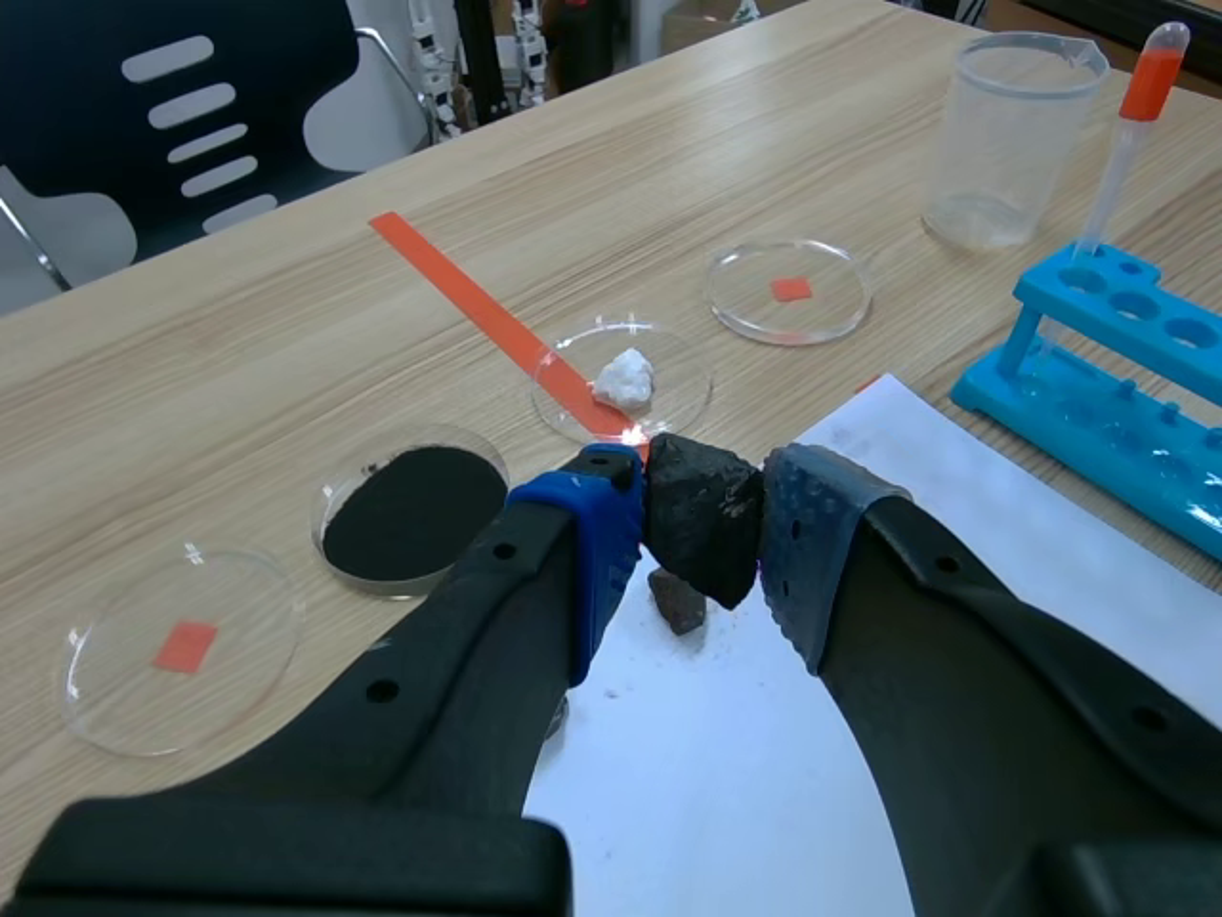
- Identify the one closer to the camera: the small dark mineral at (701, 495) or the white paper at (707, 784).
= small dark mineral
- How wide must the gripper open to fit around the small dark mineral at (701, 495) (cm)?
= 2.1
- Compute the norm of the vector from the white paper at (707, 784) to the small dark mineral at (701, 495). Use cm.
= 15.1
